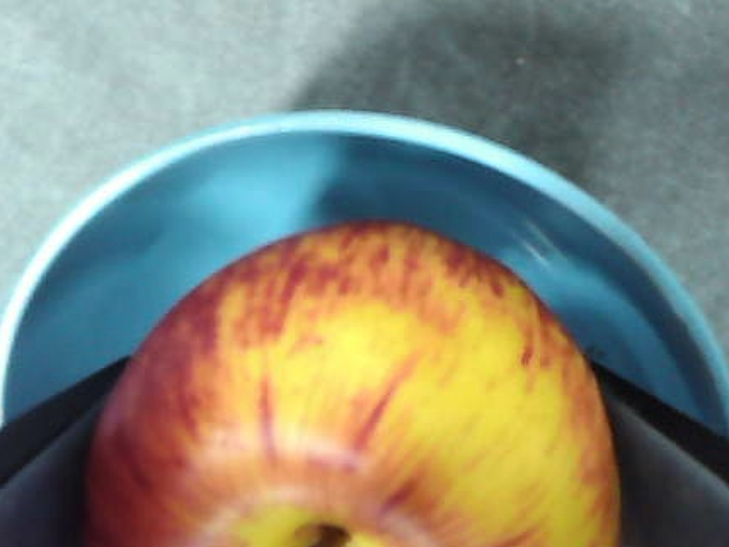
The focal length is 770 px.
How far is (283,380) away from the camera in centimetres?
8.5

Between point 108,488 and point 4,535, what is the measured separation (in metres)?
0.012

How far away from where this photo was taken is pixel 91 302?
5.56 inches

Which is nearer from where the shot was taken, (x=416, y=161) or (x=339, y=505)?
(x=339, y=505)

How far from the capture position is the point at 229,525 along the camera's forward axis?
8.8 centimetres

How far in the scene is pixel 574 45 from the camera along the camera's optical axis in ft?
0.485

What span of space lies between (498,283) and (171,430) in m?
0.043

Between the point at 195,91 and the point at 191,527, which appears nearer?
the point at 191,527

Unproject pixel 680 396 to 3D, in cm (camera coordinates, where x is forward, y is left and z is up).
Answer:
(13.2, -5.4, -2.1)

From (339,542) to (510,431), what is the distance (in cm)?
2.4

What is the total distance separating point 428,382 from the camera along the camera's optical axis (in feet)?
0.278

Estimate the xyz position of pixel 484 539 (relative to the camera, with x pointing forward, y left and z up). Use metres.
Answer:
(0.085, -0.013, -0.029)

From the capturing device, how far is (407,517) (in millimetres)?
85

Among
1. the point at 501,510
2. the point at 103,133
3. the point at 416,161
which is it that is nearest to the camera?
the point at 501,510

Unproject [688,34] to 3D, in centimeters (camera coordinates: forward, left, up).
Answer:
(14.4, -6.1, 4.5)

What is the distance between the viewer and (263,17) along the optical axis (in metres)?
0.155

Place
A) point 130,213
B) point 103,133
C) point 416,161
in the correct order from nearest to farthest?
point 130,213 → point 416,161 → point 103,133

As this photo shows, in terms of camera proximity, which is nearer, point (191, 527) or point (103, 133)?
point (191, 527)

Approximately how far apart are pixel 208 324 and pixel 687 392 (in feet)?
0.270

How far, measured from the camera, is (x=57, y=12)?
6.35 inches

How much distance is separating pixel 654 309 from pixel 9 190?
143 millimetres

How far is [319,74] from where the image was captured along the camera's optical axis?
0.517 feet

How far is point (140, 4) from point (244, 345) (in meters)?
0.101
